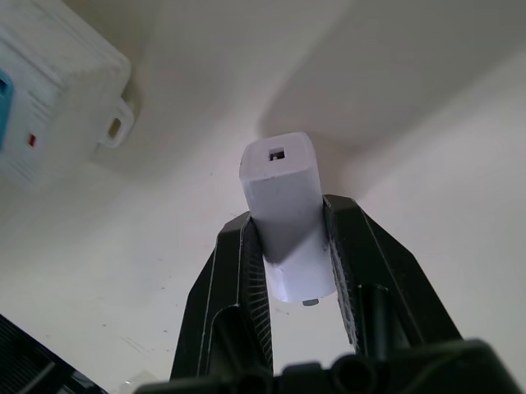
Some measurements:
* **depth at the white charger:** 0.086m
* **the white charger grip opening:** 0.019m
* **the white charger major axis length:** 0.052m
